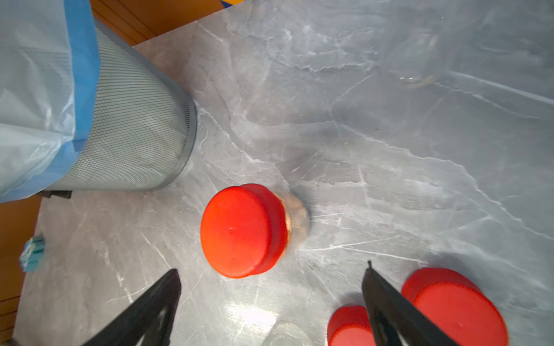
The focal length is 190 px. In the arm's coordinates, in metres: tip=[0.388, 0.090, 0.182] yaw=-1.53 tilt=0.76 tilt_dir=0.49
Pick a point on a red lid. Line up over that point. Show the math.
Red lid: at (243, 227)
Spot straight below the gripper: (322, 239)
Gap right in the image ≈ -0.038 m
Gap up in the image ≈ 0.020 m
Image right, in the arm's axes = (cos(yaw), sin(yaw)) = (cos(-1.53), sin(-1.53)) = (0.041, -0.999)
Image up, in the arm's axes = (-sin(yaw), cos(yaw)) = (0.999, 0.041)
Move = gap right × image right + gap up × image up = -0.038 × (0.041, -0.999) + 0.020 × (0.999, 0.041) = (0.018, 0.039) m
Goal = tip + move = (0.388, 0.090) + (0.018, 0.039) = (0.406, 0.129) m
Length of the move = √(0.018² + 0.039²) = 0.043 m
Lined up already (within 0.02 m)? 0.043 ≥ 0.02, so no
